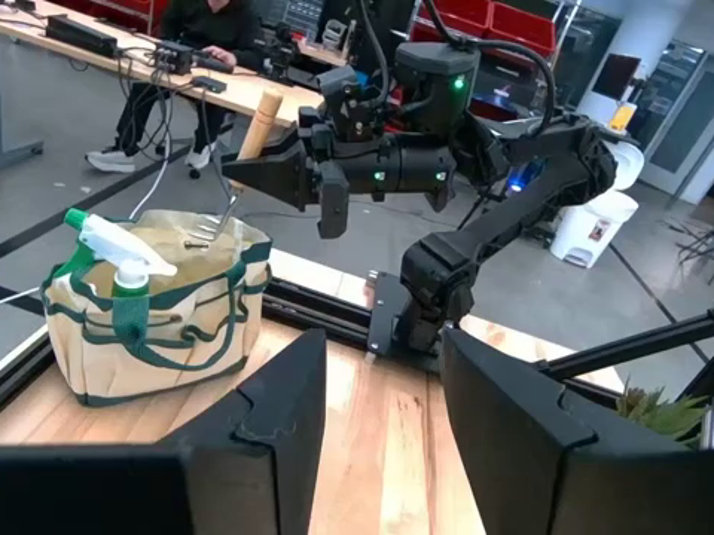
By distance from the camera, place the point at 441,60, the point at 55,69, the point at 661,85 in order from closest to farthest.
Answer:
the point at 441,60
the point at 55,69
the point at 661,85

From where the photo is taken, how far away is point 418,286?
1.933 ft

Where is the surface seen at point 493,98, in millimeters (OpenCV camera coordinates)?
(1186, -1475, 4243)

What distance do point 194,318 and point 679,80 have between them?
6.261 metres

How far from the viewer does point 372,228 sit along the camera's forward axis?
3253 mm

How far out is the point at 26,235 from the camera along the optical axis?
2001 mm

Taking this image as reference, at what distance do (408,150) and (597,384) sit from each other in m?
0.490

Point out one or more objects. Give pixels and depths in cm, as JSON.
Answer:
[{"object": "green-and-white spray bottle", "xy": [118, 265], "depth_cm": 39.0}]

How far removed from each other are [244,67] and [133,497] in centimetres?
264.8

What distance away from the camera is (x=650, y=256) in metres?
4.727

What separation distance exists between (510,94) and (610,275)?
1.757 metres

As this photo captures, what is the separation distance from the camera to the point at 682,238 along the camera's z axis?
5231mm

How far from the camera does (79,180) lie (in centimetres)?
255.8

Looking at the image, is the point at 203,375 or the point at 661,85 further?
the point at 661,85

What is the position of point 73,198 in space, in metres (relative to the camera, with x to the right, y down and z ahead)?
(-1.431, -0.349, 2.377)

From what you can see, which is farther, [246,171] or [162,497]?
[246,171]

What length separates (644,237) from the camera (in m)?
5.162

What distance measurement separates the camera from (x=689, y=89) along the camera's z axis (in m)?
5.171
